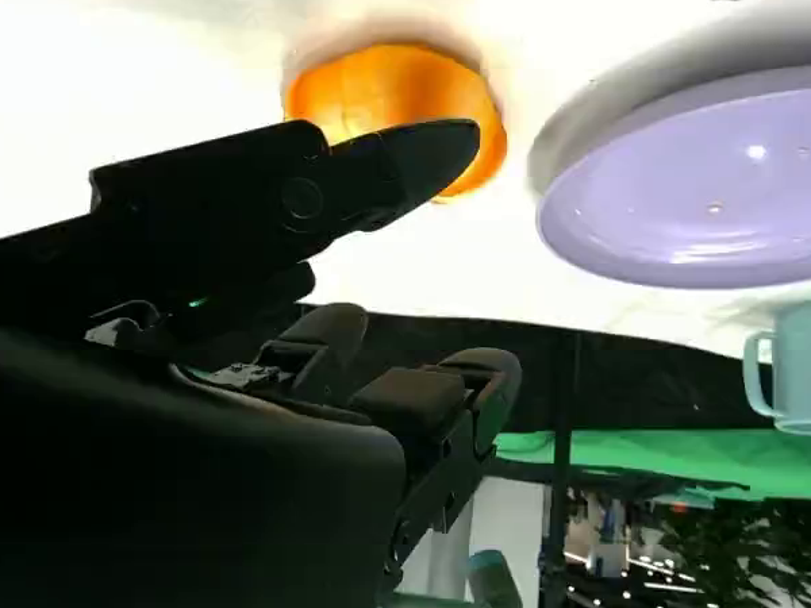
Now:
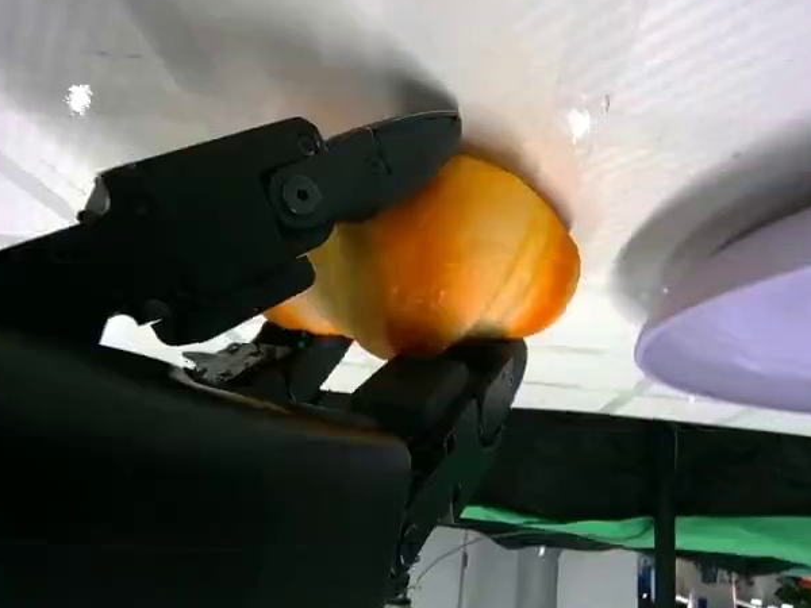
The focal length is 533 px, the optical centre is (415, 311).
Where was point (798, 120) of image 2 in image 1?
[627, 60]
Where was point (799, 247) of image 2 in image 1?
[624, 130]
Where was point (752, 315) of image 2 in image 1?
[615, 204]
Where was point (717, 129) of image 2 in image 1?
[586, 61]
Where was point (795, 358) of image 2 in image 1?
[644, 243]
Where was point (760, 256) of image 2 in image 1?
[606, 137]
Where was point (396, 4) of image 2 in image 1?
out of view
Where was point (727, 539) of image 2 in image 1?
[612, 449]
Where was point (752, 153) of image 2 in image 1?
[606, 79]
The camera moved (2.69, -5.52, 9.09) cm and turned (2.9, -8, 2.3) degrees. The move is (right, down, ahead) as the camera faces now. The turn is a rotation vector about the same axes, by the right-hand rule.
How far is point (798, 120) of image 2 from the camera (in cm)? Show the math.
In image 1: (627, 60)
Lens distortion: small
With the camera's turn undone = (627, 60) rotated by (-2.9, 8, -2.3) degrees = (702, 67)
Parallax in x = 702 − 798 = -96 px
Pixels from centre = 702 − 415 = 287 px
Depth = (focal length × move right − pixels from centre × move ahead) / parallax = (533 × 2.69 − 287 × 9.09) / (-96) = (1433.77 − 2608.83) / (-96) = -1175.06 / (-96) = 12.2 cm
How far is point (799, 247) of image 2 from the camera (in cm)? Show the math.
In image 1: (624, 130)
Lens distortion: small
With the camera's turn undone = (624, 130) rotated by (-2.9, 8, -2.3) degrees = (703, 139)
Parallax in y = 139 − 247 = -108 px
Pixels from centre = 139 − 311 = -172 px
Depth = (focal length × move down − pixels from centre × move ahead) / parallax = (533 × (-5.52) − (-172) × 9.09) / (-108) = (-2942.16 − (-1563.48)) / (-108) = -1378.68 / (-108) = 12.8 cm
